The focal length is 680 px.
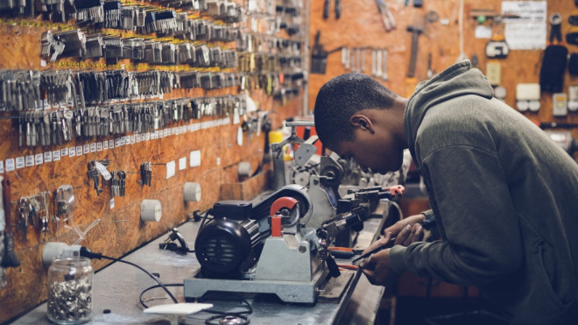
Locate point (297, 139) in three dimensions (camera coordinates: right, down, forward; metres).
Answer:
(0.04, -0.10, 3.13)

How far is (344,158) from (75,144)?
0.89m

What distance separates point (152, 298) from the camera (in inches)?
84.0

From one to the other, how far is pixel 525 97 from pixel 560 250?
428cm

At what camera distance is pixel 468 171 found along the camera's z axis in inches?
63.6

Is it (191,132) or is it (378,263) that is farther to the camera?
(191,132)

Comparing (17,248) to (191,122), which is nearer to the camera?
(17,248)

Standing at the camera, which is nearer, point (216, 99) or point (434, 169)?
point (434, 169)

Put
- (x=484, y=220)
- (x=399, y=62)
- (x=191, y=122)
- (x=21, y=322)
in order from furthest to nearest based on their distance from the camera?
(x=399, y=62), (x=191, y=122), (x=21, y=322), (x=484, y=220)

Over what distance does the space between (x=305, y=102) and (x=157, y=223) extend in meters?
3.24

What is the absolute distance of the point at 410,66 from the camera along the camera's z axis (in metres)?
5.88

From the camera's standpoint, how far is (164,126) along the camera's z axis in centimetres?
301

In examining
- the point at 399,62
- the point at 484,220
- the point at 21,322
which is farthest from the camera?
the point at 399,62

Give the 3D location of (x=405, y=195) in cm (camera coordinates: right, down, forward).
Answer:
(83, 24, 482)

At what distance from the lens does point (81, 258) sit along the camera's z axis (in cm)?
197

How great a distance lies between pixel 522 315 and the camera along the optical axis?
179 centimetres

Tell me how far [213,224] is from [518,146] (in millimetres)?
917

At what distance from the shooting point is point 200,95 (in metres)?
3.45

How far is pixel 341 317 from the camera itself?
7.47ft

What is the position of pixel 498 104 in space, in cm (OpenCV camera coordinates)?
(55, -15, 178)

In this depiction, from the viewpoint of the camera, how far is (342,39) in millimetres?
6008

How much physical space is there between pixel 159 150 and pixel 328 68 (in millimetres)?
3303

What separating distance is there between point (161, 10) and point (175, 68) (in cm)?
37
